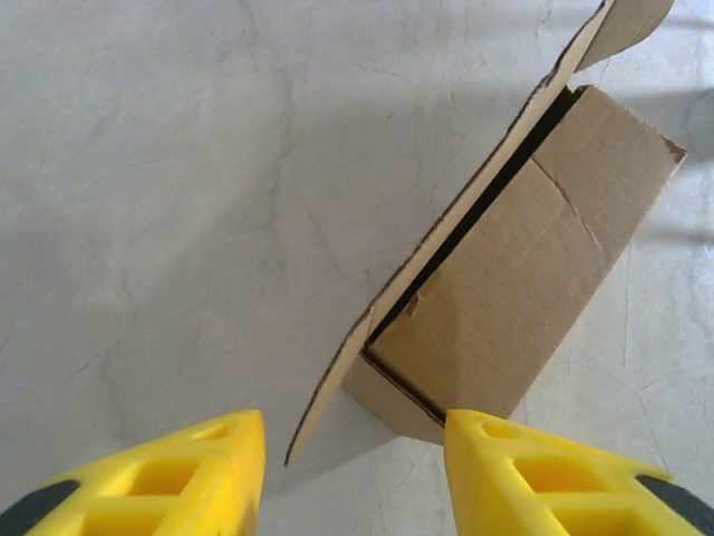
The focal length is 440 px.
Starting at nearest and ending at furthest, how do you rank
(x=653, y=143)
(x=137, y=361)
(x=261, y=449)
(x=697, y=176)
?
(x=261, y=449)
(x=653, y=143)
(x=137, y=361)
(x=697, y=176)

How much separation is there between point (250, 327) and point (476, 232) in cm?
19.1

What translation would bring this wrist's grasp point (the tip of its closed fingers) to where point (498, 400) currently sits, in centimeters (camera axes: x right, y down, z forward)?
(4.7, 0.7, 4.8)

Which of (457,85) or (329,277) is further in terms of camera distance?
(457,85)

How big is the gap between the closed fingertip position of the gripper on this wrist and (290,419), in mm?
201

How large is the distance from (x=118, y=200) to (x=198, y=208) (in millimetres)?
61

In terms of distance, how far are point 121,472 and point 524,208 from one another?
14.6cm

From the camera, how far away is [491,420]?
0.273ft

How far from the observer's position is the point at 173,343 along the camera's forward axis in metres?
0.29

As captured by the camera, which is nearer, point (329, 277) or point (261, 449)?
point (261, 449)

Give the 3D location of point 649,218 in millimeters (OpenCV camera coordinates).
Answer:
(232, -40, 337)

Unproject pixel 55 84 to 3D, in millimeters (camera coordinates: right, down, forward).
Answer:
(-250, -157, 367)

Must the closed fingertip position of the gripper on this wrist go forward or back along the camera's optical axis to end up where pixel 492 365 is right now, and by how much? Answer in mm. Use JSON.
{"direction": "forward", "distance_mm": 51}

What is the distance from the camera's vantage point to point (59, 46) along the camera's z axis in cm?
38.1

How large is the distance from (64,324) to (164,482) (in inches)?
10.98

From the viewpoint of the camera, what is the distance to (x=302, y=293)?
30.9 centimetres

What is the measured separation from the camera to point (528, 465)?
0.07m

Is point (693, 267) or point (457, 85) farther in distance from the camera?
point (457, 85)

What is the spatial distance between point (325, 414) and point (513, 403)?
0.16 m

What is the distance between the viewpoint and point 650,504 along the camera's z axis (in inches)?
2.25

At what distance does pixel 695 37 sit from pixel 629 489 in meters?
0.51

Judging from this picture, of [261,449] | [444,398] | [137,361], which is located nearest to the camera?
[261,449]

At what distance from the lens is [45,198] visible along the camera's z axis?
330 mm

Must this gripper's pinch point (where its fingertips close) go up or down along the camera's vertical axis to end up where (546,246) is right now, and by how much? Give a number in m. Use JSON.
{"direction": "up", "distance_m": 0.043}

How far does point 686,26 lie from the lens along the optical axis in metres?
0.41

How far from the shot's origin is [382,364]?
0.471 ft

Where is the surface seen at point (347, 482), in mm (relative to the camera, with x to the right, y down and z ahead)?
(-2, 131, 268)
